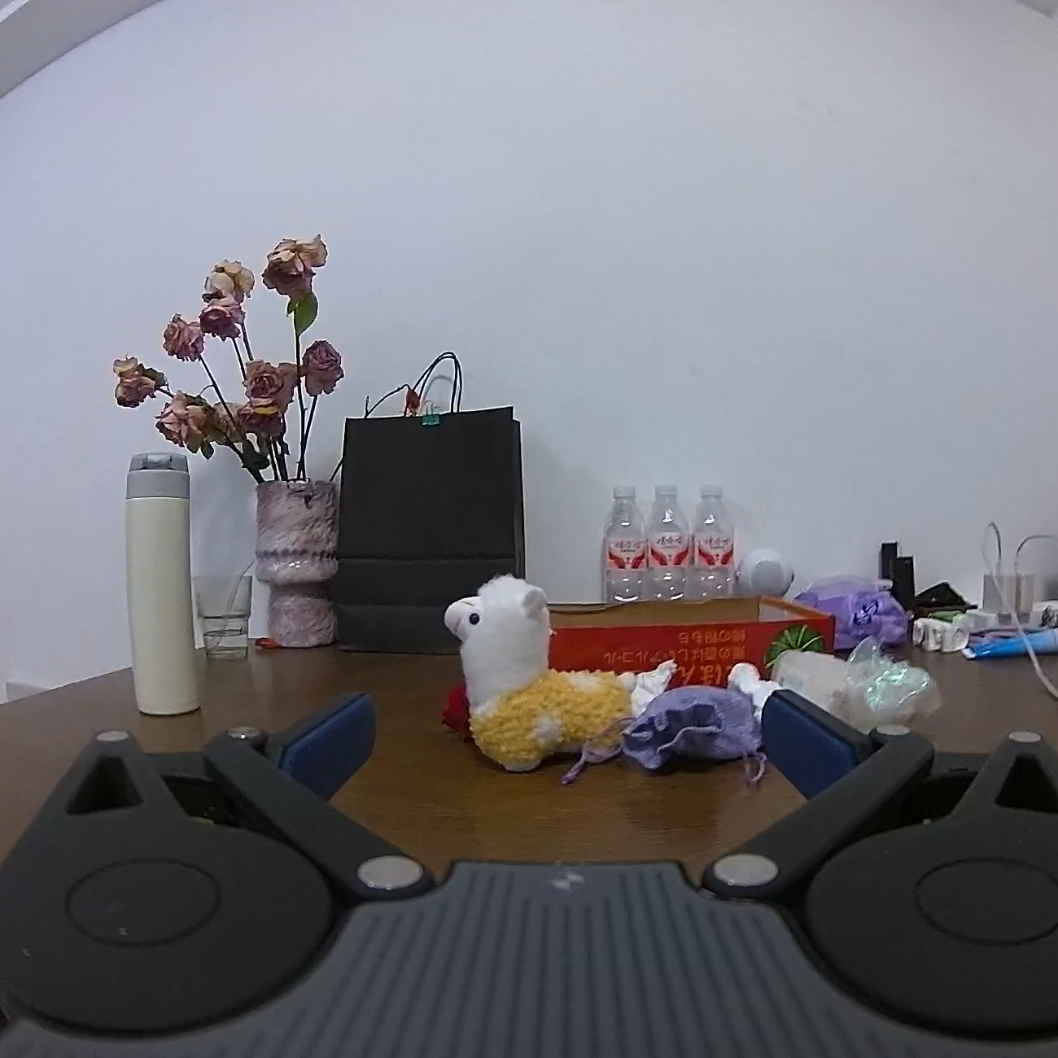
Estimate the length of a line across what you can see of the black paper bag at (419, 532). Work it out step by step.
Physical size ≈ 25.6 cm
Edges: (337, 535), (524, 529)
Size in the image = √((524 - 337)² + (535 - 529)²) = 187 px
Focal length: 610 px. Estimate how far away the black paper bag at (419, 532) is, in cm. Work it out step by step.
Distance from the camera = focal length · physical size / size in the image = 610 · 25.6 / 187 = 83.5 cm
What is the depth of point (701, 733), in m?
0.331
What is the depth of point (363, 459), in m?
0.790
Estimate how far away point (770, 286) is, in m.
0.881
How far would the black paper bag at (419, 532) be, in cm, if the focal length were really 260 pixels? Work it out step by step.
Distance from the camera = focal length · physical size / size in the image = 260 · 25.6 / 187 = 35.6 cm
